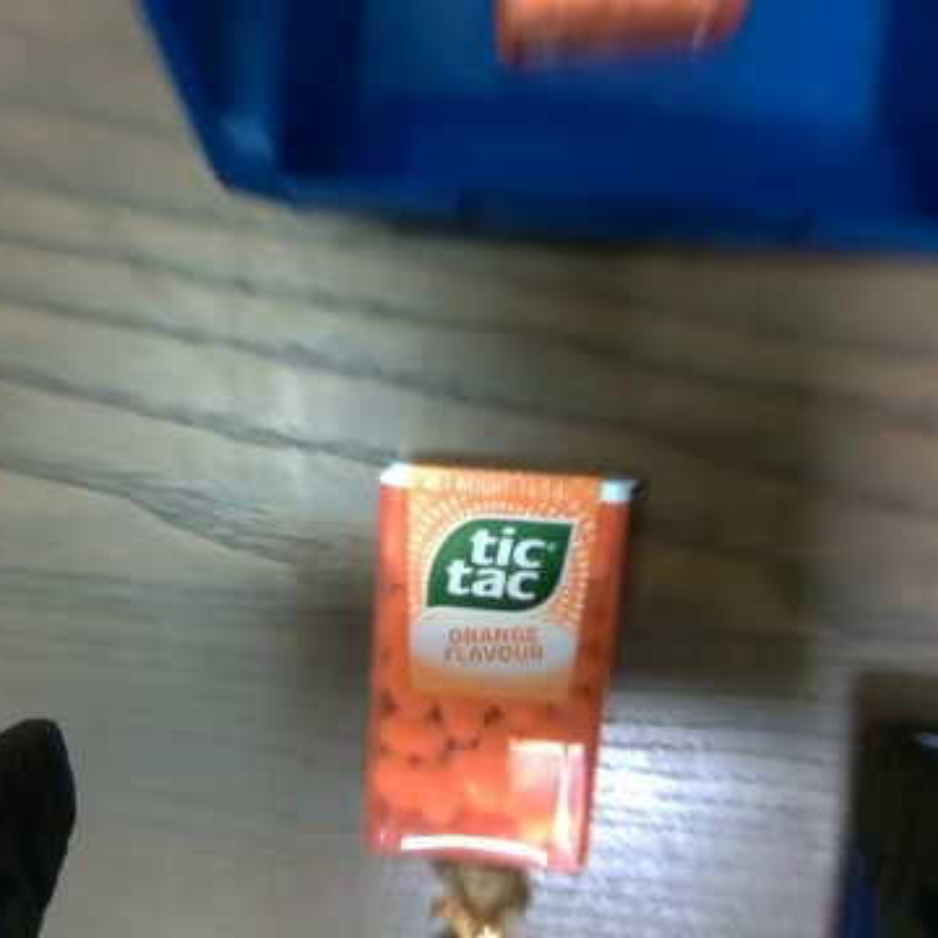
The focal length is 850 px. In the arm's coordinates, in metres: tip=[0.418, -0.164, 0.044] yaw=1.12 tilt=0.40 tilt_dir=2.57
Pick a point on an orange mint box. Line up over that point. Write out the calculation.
Orange mint box: at (498, 660)
Going straight down, the gripper lands at: (451, 675)
Offset right in the image ≈ 0.008 m
Offset up in the image ≈ 0.003 m
Image right, in the arm's axes = (cos(yaw), sin(yaw)) = (cos(1.12), sin(1.12)) = (0.436, 0.900)
Image up, in the arm's axes = (-sin(yaw), cos(yaw)) = (-0.900, 0.436)
Move = offset right × image right + offset up × image up = 0.008 × (0.436, 0.900) + 0.003 × (-0.900, 0.436) = (0.001, 0.009) m
Target = tip + move = (0.418, -0.164) + (0.001, 0.009) = (0.419, -0.155) m
Length of the move = √(0.001² + 0.009²) = 0.009 m
Lined up to begin with (within 0.02 m)? 0.009 < 0.02, so yes
